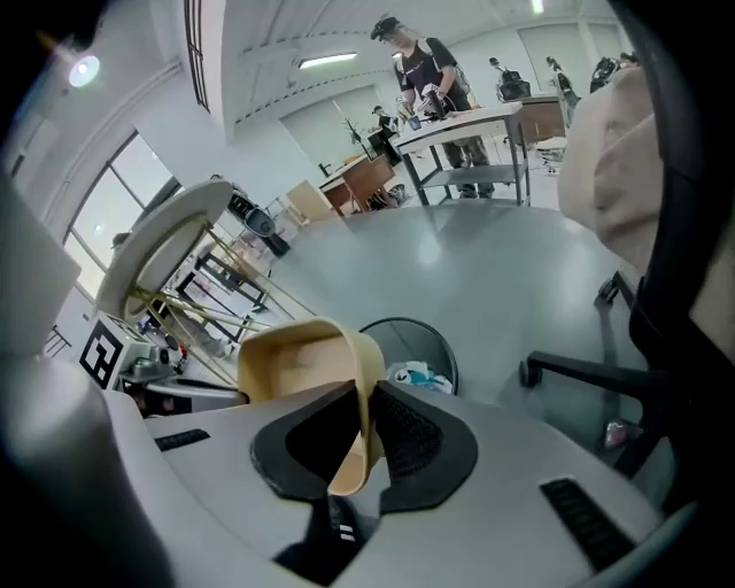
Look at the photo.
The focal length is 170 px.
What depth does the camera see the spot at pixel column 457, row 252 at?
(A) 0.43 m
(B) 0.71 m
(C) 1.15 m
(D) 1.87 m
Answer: (B)
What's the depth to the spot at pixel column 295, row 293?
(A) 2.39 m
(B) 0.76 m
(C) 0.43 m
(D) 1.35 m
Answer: (D)
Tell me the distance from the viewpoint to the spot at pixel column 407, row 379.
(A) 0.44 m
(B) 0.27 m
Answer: (A)
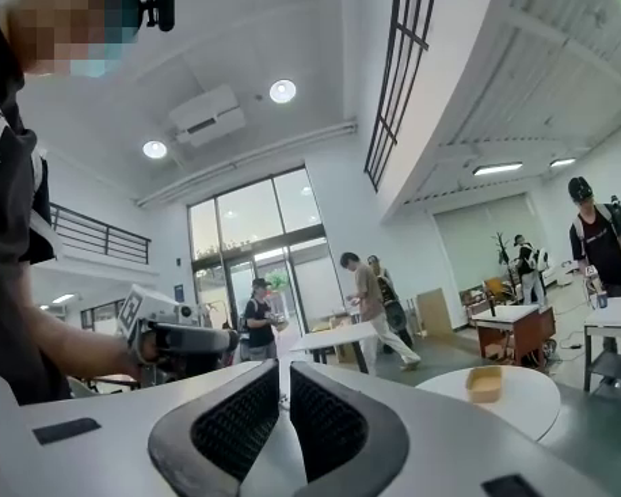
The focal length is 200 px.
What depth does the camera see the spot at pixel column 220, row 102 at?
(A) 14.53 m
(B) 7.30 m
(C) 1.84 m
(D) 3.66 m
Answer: (D)
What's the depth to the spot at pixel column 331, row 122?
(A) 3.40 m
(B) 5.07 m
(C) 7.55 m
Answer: (B)
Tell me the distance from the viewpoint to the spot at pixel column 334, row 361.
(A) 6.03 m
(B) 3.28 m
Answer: (B)
